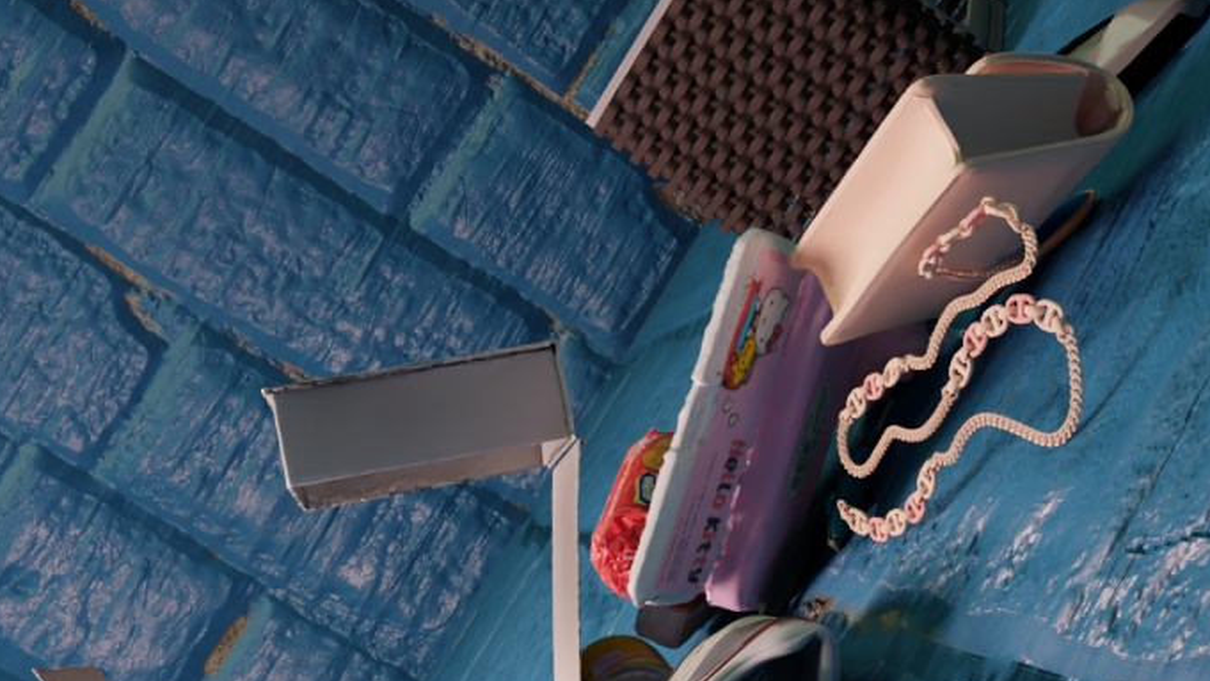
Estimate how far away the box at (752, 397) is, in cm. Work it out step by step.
Opposite edges: (789, 242), (670, 606)
Real size ≈ 20.4 cm
Size in the image = √((789 - 670)² + (606 - 242)²) = 383 px
Focal length ≈ 1630 px
Depth = focal length × real size / size in the image = 1630 × 20.4 / 383 = 86.8 cm
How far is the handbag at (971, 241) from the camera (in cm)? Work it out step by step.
Opposite edges: (983, 57), (900, 533)
Real size ≈ 22.8 cm
Size in the image = √((983 - 900)² + (533 - 57)²) = 483 px
Depth = focal length × real size / size in the image = 1630 × 22.8 / 483 = 76.9 cm
